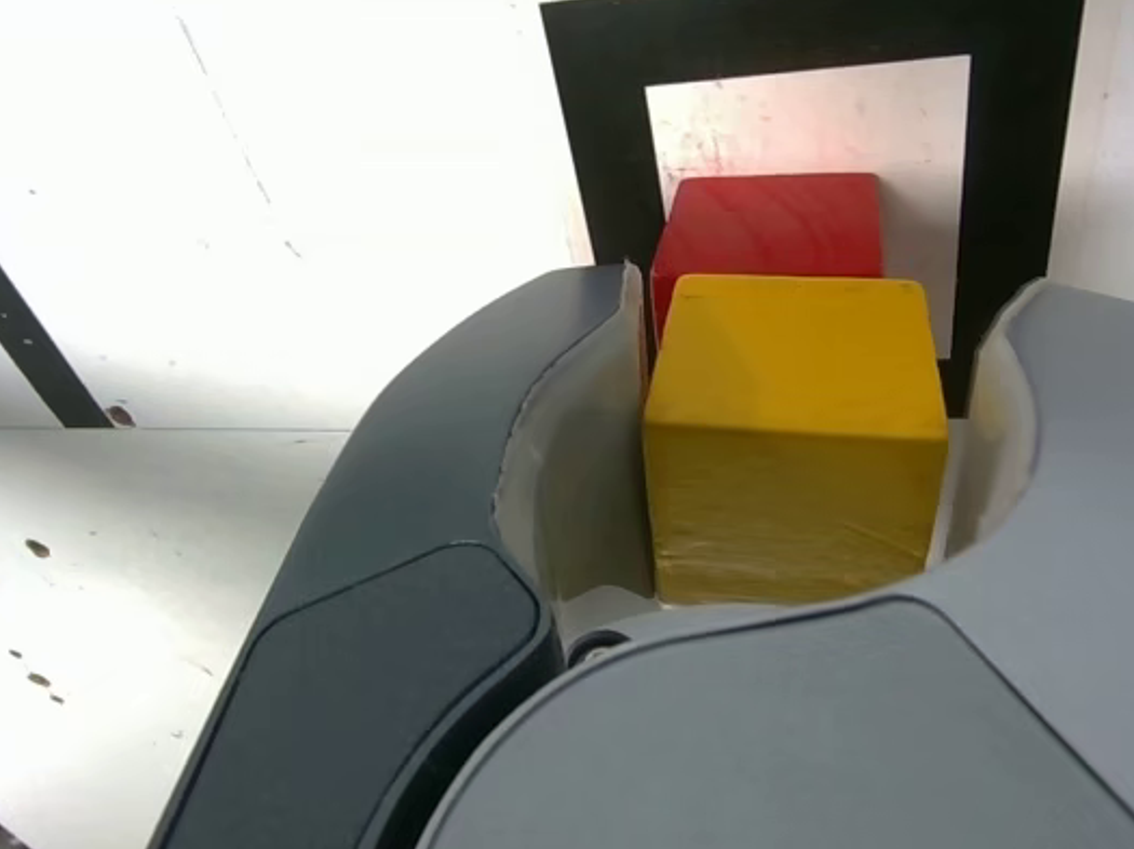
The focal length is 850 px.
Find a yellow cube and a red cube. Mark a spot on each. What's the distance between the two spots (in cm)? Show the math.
Yellow cube: at (793, 424), depth ≈ 11.1 cm
Red cube: at (798, 225), depth ≈ 15.8 cm
Difference across the image ≈ 3.5 cm
Depth difference = 15.8 - 11.1 = 4.7 cm
Total distance = √(difference across the image² + depth difference²) = √(3.5² + 4.7²) = 5.9 cm
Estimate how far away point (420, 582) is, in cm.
7.2
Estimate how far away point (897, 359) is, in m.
0.118
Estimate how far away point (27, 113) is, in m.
0.200
